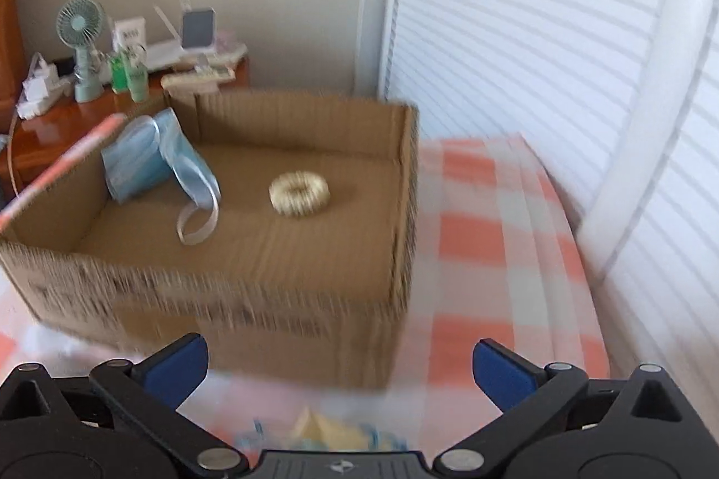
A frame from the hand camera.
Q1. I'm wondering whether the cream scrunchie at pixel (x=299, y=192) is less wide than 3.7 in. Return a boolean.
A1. true

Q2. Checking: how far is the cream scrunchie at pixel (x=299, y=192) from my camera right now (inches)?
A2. about 12.9 in

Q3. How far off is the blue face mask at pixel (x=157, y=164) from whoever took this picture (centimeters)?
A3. about 32.5 cm

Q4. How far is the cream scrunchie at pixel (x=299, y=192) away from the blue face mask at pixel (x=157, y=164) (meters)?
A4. about 0.127 m

